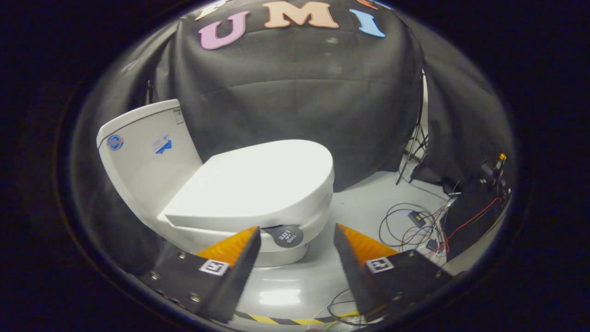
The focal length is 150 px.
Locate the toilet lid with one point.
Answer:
[262, 180]

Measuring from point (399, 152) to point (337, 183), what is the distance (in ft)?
1.70

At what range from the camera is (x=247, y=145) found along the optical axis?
2.643 ft

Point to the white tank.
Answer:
[142, 152]

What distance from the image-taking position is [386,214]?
2.225ft

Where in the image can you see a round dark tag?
(288, 236)

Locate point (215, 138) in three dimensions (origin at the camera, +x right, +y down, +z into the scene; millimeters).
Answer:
(-493, -228, 789)

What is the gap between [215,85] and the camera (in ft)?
1.99

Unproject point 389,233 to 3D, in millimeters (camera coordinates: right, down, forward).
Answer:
(431, 332, 558)

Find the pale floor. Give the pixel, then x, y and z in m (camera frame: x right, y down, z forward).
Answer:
(355, 203), at (0.325, 0.203, 0.799)

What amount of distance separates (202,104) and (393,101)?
106.5 centimetres

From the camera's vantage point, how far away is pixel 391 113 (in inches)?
25.46

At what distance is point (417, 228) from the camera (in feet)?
1.76

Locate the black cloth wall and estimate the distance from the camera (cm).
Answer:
[299,92], 62.7 cm

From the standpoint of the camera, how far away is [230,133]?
768 millimetres

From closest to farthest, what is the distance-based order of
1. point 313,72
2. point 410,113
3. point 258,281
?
1. point 258,281
2. point 313,72
3. point 410,113

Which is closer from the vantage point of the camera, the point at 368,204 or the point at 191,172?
the point at 191,172

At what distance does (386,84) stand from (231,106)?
0.82 meters

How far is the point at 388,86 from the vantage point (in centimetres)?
54.3

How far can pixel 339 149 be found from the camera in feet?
2.54

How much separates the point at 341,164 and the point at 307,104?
16.26 inches

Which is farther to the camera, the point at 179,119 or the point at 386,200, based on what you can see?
the point at 386,200
